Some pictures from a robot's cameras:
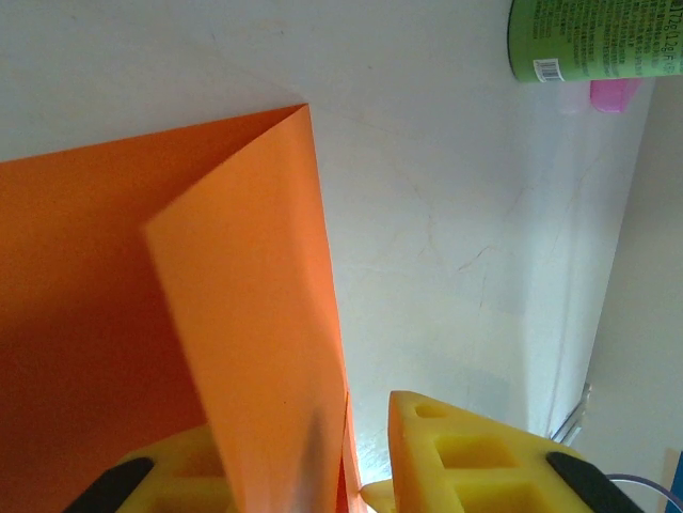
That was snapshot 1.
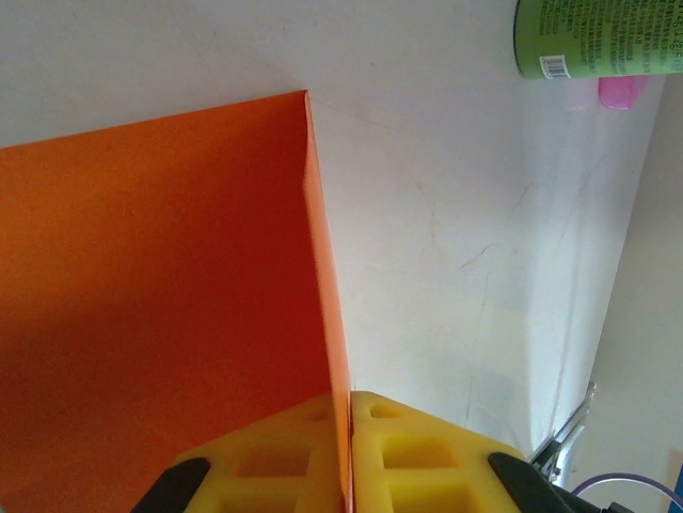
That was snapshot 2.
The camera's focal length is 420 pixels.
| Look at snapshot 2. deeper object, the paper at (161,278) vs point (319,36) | point (319,36) |
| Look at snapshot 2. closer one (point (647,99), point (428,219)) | point (428,219) |
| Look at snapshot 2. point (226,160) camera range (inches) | 4 |
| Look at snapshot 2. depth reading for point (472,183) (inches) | 8 |
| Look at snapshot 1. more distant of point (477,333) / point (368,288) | point (477,333) |
